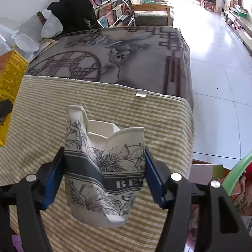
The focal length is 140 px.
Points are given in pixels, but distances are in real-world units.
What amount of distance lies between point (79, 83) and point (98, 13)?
1052 millimetres

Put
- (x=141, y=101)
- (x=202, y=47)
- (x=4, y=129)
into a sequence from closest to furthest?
1. (x=4, y=129)
2. (x=141, y=101)
3. (x=202, y=47)

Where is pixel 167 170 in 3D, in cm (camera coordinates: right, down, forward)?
(2.9, 3.0, 9.1)

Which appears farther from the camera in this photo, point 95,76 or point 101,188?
point 95,76

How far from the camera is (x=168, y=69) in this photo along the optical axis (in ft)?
1.232

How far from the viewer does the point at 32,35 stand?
0.666 metres

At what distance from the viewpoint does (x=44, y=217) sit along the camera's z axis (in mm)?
206

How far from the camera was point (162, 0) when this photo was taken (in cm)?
205.4

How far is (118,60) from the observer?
0.432 metres

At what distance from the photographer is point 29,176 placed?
0.069 metres

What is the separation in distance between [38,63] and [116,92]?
0.479 metres

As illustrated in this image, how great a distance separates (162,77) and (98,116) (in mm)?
200

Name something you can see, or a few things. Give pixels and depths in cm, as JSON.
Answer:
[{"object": "crumpled paper cup", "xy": [104, 169], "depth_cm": 10.2}, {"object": "table", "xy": [151, 69], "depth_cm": 38.5}]

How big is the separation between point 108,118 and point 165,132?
0.417ft

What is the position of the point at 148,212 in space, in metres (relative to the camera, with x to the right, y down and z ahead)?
(0.042, 0.144, 0.206)

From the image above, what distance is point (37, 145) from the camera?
0.298m

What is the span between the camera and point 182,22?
7.171 feet

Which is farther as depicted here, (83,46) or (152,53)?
(83,46)
